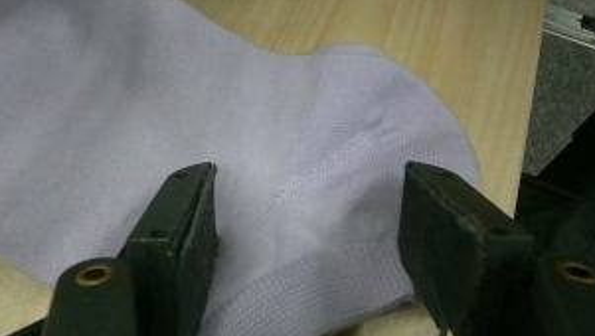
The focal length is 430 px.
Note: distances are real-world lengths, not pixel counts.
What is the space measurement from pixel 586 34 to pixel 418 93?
1.25m

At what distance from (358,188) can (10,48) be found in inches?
3.91

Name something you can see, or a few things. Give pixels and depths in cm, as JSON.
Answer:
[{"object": "sock", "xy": [155, 97], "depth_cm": 10.2}]

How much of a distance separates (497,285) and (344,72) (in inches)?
2.38

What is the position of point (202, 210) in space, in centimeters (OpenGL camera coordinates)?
(-1.8, -0.8, -8.0)

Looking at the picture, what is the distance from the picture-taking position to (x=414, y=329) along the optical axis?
0.11 meters

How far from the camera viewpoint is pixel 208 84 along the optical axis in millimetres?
107

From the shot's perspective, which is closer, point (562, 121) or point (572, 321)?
point (572, 321)

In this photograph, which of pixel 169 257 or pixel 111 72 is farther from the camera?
pixel 111 72

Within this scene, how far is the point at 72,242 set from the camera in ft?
0.28

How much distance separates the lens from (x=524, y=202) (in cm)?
32.2

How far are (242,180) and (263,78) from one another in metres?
0.03

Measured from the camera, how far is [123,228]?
0.290 ft

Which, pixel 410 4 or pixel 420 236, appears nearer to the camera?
pixel 420 236

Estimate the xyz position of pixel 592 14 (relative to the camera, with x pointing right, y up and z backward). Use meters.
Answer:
(0.756, 0.395, -1.132)

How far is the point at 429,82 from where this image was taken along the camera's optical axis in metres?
0.14

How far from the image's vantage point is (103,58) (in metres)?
0.10

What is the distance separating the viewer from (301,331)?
0.08 m
